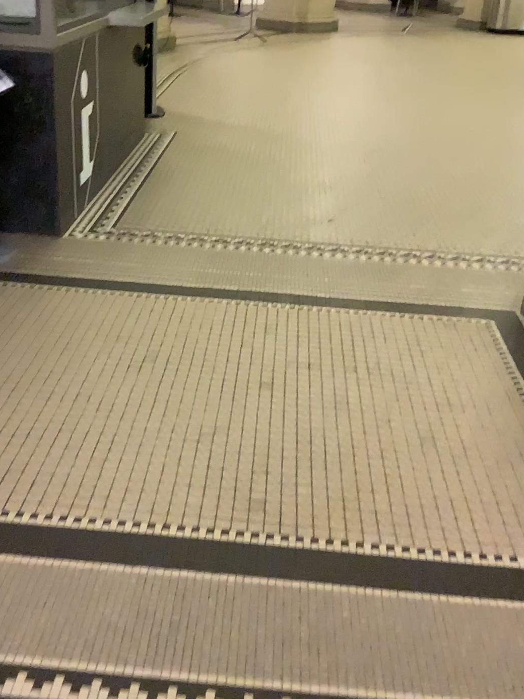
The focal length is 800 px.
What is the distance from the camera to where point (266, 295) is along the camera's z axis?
357 cm

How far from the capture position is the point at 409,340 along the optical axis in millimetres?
3290

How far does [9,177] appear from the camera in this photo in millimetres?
3937

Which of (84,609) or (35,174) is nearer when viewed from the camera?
(84,609)

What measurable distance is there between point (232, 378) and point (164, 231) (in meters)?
1.60

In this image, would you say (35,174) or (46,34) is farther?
(35,174)

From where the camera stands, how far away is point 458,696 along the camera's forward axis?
1773 mm

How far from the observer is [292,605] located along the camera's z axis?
6.50 feet

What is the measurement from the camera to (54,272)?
3654mm

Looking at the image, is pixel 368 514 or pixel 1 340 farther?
pixel 1 340

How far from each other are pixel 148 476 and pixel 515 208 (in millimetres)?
3325

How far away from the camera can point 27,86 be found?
3806mm

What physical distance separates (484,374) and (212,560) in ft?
4.77

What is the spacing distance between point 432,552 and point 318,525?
304 millimetres

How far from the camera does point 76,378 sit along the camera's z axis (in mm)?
2829

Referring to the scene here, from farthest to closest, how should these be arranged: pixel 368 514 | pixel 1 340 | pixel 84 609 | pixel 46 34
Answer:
pixel 46 34
pixel 1 340
pixel 368 514
pixel 84 609

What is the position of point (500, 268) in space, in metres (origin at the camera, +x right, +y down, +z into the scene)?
(1.20, -0.41, 4.06)

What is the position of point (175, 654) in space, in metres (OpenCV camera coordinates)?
(-0.19, 0.67, 1.82)

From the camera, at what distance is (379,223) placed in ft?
14.9

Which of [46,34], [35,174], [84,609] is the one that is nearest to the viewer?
[84,609]

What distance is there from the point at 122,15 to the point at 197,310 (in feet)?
7.76

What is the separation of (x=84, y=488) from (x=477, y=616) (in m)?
1.10

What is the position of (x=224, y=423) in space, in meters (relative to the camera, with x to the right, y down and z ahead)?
(-0.12, 0.24, 2.65)
